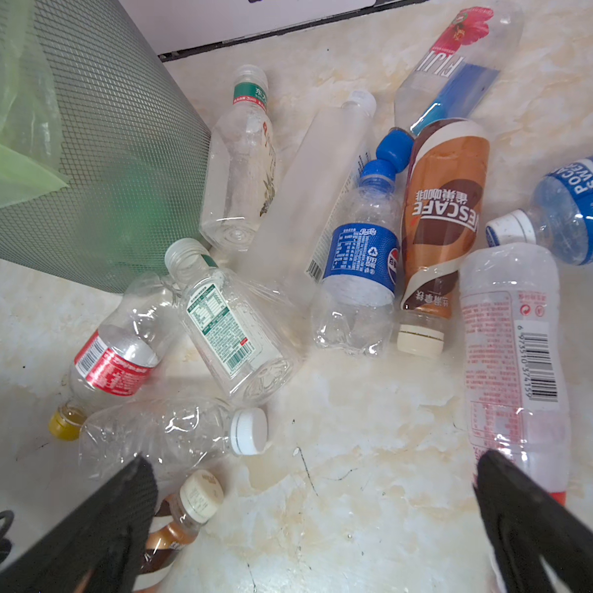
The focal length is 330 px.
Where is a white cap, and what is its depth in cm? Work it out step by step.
Location: (250, 425)
Endpoints: (230, 431), (267, 431)
Size in the image = 267 - 230 = 37 px
Real size ~ 2.9 cm
Distance = focal length * real size / size in the image = 330 * 2.9 / 37 = 25.9 cm
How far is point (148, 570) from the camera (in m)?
0.249
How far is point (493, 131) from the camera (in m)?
0.303
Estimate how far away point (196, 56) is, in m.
0.503
